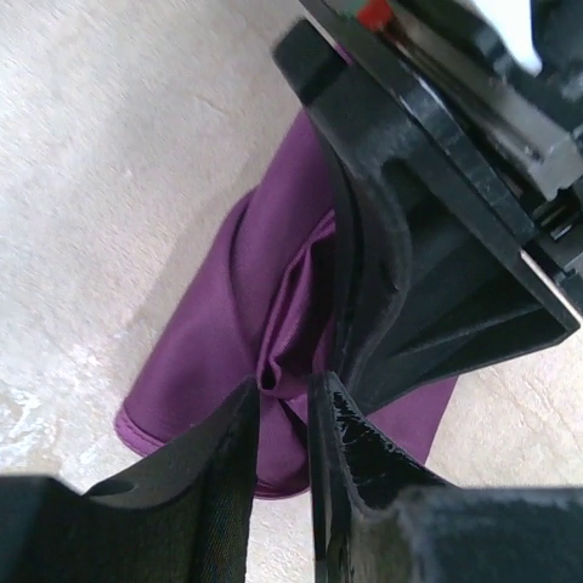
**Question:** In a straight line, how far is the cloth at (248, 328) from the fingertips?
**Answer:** 3.3 cm

